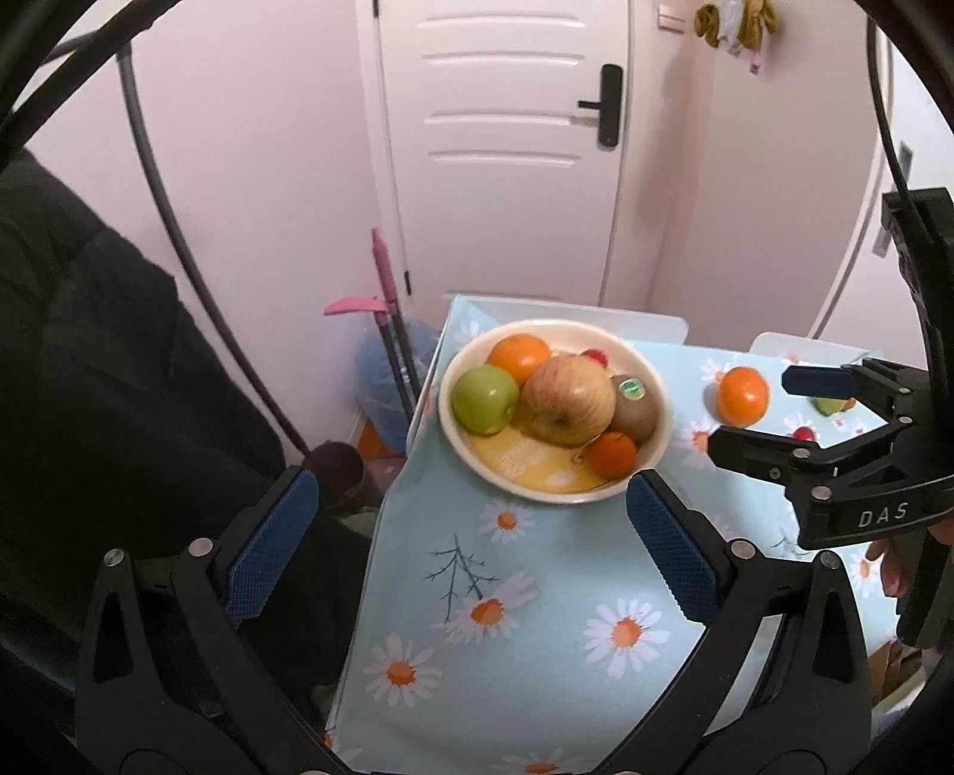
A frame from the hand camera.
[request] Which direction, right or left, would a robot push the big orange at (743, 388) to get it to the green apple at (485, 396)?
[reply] left
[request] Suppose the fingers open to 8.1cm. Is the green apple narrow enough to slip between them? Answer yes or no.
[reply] yes
